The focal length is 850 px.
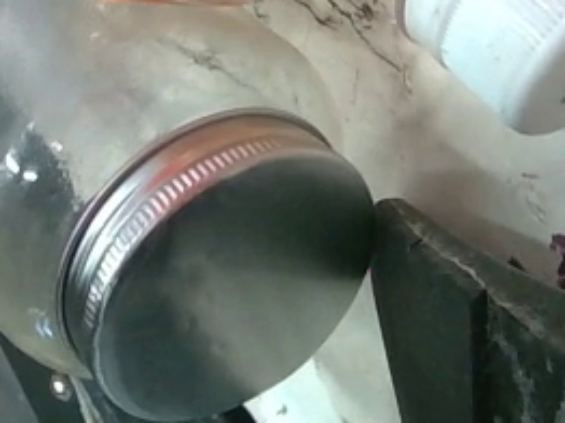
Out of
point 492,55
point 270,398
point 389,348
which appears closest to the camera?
point 492,55

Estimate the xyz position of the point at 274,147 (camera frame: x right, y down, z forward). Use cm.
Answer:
(-0.1, -0.9, 12.4)

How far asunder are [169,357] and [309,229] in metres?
0.029

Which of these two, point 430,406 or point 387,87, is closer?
point 430,406

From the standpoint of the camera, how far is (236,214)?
0.123 m

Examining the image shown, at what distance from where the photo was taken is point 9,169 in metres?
0.133

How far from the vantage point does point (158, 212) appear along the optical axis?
0.117m

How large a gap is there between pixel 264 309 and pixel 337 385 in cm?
5.4

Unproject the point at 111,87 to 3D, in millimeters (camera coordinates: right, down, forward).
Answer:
(-27, -19, 129)

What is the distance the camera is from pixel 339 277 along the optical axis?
0.145 metres

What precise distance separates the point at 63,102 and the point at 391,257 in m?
0.057

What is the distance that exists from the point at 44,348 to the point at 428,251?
62 mm

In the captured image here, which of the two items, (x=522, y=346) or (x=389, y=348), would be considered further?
(x=389, y=348)

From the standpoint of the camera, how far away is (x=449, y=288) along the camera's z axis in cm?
10.9

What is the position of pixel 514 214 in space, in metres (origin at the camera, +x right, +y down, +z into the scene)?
(0.035, 0.000, 0.136)

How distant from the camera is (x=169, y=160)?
4.70 inches

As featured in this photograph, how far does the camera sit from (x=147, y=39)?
13.4cm

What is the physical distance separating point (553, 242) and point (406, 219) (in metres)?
0.021

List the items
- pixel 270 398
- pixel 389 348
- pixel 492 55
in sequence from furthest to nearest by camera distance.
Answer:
1. pixel 270 398
2. pixel 389 348
3. pixel 492 55

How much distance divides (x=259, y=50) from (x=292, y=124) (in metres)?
0.018

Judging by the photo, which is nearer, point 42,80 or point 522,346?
point 522,346

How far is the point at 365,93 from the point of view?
158mm

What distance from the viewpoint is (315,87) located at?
0.153 meters
